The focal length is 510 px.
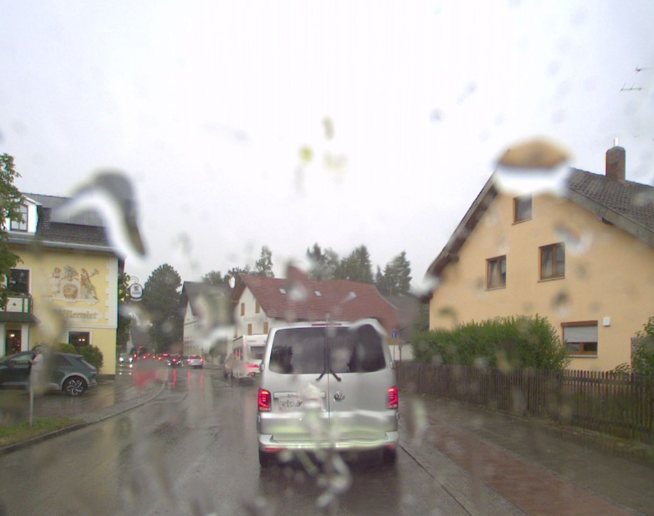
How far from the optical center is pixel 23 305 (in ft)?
76.9

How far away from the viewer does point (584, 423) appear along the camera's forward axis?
876 centimetres

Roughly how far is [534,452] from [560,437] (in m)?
1.30

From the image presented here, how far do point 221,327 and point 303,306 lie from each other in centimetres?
1575

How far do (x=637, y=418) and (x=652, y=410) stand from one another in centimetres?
26

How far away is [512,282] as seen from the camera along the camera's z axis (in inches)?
750

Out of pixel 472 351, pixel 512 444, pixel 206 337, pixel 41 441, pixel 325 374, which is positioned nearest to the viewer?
pixel 325 374

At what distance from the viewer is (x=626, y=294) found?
593 inches

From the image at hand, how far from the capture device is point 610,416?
25.8ft

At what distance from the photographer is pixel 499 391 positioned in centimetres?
1176

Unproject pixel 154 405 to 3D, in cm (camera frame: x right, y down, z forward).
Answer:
(-563, 473, 1585)

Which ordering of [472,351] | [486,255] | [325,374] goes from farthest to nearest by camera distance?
[486,255], [472,351], [325,374]

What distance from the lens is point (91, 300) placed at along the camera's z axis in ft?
85.3

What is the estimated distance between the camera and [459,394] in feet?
45.4

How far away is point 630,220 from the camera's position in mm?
14709

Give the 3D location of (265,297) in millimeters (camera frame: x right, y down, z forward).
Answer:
(-5954, 3909, 48986)

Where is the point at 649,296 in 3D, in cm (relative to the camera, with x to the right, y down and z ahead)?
(893, 114, 1445)

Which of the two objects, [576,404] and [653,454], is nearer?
[653,454]

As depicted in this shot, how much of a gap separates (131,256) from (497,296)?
18.7 m

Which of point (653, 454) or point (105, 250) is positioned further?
point (105, 250)

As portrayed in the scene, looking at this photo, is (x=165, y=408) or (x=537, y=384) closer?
(x=537, y=384)

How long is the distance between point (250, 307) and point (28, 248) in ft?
91.8

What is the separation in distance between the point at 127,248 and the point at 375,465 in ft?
77.8
